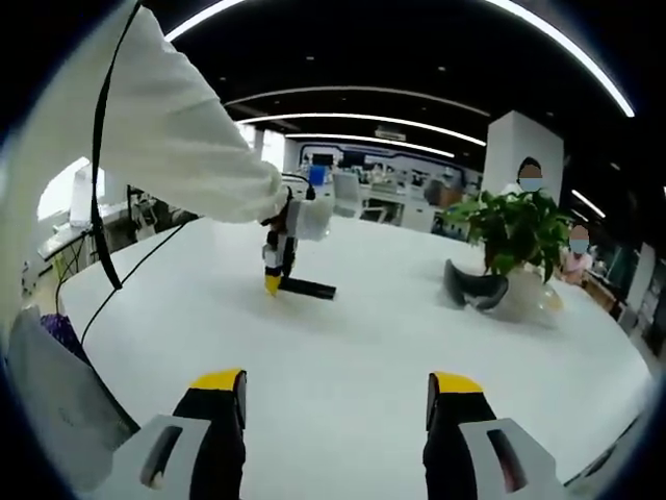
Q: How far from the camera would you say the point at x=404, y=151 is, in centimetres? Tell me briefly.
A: Depth: 418.6 cm.
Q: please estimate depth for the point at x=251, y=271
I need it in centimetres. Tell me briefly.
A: Approximately 49.9 cm.
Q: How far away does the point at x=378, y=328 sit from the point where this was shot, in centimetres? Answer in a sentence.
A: That's 36.0 cm.
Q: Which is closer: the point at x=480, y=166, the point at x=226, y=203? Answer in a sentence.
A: The point at x=226, y=203 is closest.
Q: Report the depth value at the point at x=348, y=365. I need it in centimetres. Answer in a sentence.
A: I'd say 28.2 cm.
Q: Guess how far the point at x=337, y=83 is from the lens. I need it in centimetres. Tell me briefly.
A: About 258.8 cm.
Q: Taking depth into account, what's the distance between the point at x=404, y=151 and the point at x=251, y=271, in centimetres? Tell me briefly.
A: Roughly 482.5 cm in a straight line.
